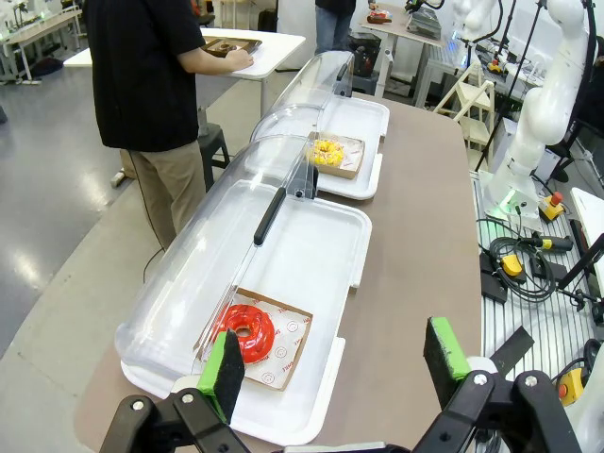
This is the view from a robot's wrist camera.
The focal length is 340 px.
<question>Which is more close to camera, point (274, 299) or point (35, 344)? Tell me briefly.</question>
<answer>Point (274, 299) is closest.</answer>
<question>Find the distance between point (315, 178) and the camera. Answer in centimetres. A rough figure will do. Tell me briefly.</question>
<answer>Around 67 centimetres.</answer>
<question>Tell me how far it is between point (274, 299) and point (97, 383). Answer in centimetres. A rough figure will do. Tell me briefly.</question>
<answer>~32 centimetres</answer>
